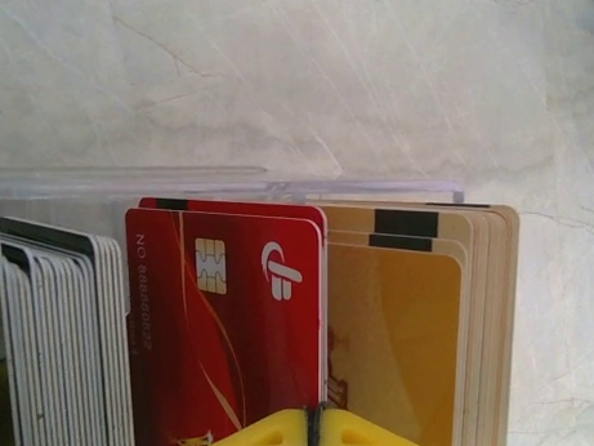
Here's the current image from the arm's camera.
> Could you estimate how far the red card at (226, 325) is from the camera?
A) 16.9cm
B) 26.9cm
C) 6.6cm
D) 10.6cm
D
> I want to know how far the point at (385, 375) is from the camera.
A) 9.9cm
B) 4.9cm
A
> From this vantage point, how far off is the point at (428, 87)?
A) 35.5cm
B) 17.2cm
B
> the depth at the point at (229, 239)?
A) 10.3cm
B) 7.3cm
A
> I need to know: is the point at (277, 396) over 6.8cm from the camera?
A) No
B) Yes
B
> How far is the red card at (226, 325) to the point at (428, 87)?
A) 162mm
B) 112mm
B
